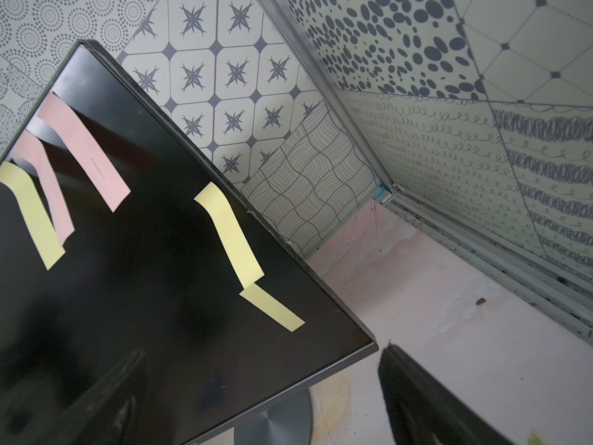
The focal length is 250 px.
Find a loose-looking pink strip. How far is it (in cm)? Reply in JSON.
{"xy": [56, 112], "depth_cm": 15.3}
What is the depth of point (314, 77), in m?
0.512
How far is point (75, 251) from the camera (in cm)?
20.2
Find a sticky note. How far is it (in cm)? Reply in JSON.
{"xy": [211, 198], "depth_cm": 18.5}
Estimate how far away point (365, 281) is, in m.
0.526
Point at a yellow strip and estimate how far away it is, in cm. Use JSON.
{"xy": [16, 180], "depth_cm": 17.1}
